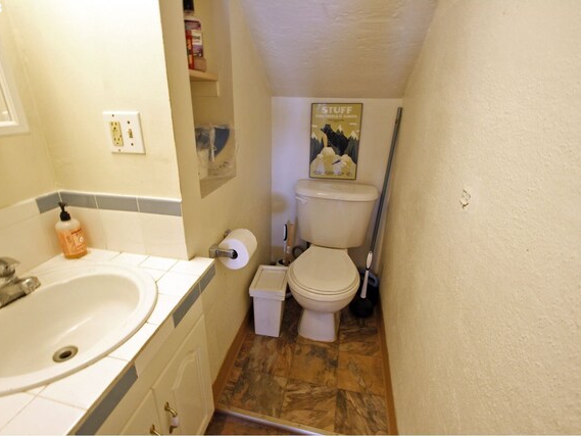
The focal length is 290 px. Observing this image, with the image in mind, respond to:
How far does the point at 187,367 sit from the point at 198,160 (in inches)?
28.8

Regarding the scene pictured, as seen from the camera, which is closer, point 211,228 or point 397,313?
point 211,228

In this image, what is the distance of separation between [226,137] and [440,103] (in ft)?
2.75

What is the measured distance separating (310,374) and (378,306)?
2.18 ft

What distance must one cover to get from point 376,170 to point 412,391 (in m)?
1.26

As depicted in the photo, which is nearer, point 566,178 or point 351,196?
point 566,178

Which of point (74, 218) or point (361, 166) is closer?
point (74, 218)

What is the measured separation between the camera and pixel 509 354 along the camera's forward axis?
0.51 m

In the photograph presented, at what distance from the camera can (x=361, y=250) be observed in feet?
6.88

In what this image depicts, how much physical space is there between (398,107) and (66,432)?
74.8 inches

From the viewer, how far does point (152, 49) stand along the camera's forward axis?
727 mm

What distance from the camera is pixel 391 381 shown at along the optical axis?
1347 millimetres

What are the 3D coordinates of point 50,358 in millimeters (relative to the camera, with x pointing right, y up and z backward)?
(-608, -357, -708)

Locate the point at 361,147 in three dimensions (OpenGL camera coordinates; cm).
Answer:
(46, 45, -185)

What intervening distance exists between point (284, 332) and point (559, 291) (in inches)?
58.9

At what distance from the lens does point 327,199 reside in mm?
1723

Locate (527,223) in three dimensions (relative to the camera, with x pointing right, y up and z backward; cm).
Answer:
(39, -1, -49)

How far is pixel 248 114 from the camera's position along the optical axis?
143 cm

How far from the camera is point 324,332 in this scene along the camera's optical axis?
5.43ft

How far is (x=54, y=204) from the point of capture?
0.93 metres

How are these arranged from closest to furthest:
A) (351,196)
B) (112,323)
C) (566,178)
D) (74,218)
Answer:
(566,178), (112,323), (74,218), (351,196)

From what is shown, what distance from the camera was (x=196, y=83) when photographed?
1.22 m

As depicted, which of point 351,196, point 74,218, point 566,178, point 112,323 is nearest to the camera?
point 566,178
